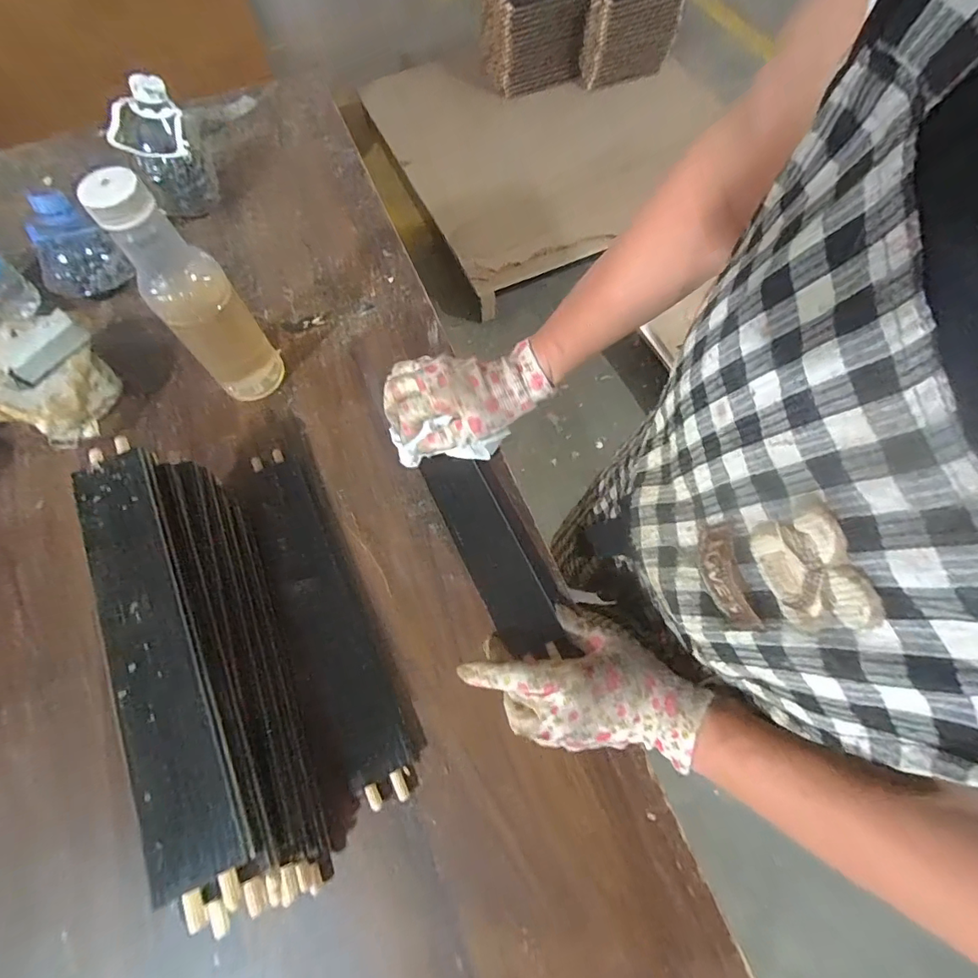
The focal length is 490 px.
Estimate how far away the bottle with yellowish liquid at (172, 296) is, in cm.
42.0
